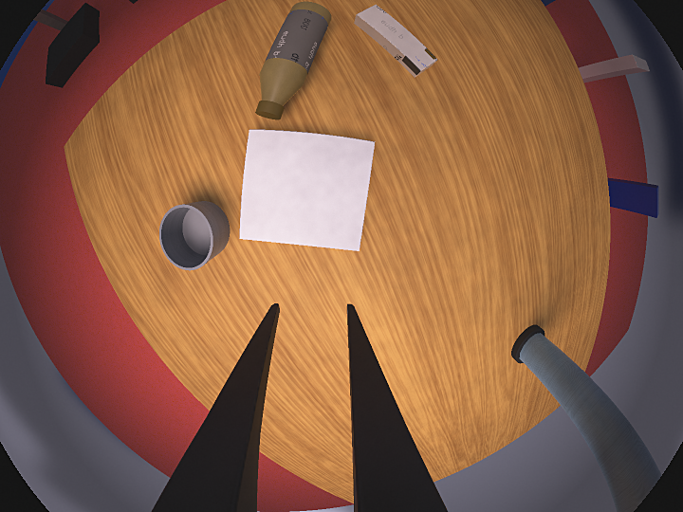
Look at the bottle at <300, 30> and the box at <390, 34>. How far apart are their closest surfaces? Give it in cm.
approx. 3.3 centimeters

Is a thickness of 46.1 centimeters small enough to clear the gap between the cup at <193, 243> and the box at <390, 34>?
no

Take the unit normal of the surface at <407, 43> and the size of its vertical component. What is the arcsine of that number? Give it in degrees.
approx. 90°

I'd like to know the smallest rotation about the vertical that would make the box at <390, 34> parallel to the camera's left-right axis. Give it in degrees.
approx. 47°

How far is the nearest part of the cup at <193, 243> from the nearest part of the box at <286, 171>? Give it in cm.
approx. 2.1 centimeters

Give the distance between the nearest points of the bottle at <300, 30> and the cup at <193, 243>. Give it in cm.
approx. 12.0 centimeters

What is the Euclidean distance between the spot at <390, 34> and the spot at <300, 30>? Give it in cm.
approx. 11.4 centimeters

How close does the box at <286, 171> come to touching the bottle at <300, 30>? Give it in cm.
approx. 1.4 centimeters

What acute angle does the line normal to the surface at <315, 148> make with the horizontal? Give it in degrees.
approx. 90°

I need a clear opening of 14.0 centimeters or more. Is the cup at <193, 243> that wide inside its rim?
no

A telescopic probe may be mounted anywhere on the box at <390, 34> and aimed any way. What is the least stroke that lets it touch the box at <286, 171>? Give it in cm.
approx. 11.7 centimeters

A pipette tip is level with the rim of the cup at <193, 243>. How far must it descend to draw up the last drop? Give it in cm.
approx. 5.0 centimeters

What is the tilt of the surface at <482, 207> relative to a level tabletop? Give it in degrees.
approx. 0°

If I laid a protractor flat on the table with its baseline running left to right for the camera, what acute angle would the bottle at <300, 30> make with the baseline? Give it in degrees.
approx. 73°

